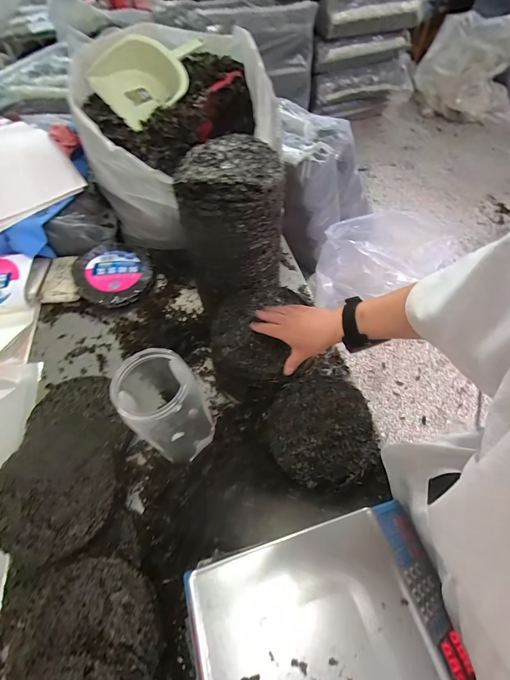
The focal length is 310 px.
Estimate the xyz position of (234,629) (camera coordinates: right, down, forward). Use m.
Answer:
(-0.021, 0.296, 0.321)

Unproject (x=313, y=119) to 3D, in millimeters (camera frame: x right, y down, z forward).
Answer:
(237, -894, 1276)

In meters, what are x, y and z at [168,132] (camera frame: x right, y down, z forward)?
(-0.242, -0.580, 0.879)

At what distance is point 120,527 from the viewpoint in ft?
1.669

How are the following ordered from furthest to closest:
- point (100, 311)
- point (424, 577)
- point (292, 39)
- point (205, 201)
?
point (292, 39)
point (100, 311)
point (205, 201)
point (424, 577)

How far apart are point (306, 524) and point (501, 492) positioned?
0.356 metres

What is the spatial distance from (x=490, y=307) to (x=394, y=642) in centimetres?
34.0

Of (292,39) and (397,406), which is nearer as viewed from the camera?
(397,406)

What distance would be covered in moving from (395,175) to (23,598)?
2795 millimetres

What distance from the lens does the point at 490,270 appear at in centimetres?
26.7

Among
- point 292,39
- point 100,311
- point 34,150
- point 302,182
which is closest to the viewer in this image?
point 100,311

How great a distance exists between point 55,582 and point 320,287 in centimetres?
120.0

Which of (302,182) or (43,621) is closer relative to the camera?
(43,621)

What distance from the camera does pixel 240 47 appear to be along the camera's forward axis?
917 millimetres

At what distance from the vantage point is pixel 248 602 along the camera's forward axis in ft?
1.098

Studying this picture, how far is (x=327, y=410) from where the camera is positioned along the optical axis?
587 millimetres

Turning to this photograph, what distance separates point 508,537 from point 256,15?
105.28 inches

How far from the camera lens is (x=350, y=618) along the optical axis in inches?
12.87

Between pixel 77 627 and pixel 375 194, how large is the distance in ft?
8.191

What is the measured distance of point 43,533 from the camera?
485mm

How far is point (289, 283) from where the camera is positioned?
0.874 m

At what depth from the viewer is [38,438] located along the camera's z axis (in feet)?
1.816

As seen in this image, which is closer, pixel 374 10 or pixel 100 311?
pixel 100 311
